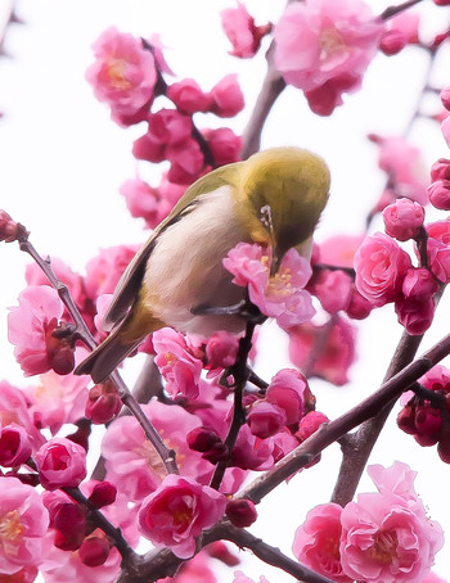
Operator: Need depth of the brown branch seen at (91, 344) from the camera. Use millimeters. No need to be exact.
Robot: 358
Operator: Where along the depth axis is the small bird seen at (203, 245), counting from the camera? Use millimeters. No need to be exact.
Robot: 356
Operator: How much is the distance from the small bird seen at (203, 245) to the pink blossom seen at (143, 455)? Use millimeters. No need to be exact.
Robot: 61
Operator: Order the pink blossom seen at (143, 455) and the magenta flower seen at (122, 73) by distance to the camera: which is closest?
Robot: pink blossom
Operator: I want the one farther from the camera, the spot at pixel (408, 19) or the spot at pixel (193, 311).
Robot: spot at pixel (408, 19)
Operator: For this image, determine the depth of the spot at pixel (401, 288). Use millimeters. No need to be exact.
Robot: 343
